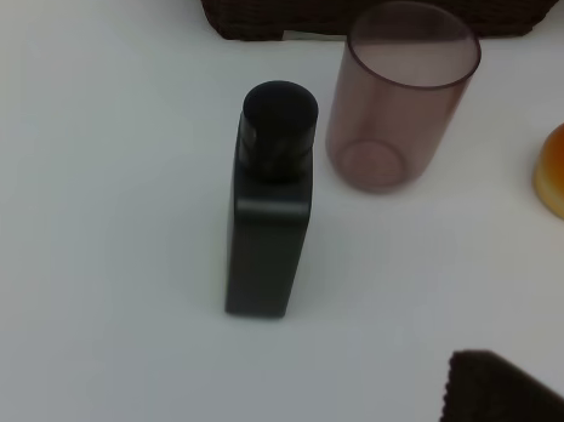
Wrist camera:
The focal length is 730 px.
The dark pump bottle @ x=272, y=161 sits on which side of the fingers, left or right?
right
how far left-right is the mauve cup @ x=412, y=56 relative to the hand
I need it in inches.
right by 4.7in
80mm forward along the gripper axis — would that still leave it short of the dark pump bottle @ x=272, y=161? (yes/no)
yes
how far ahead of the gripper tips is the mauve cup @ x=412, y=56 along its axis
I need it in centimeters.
about 29.5cm
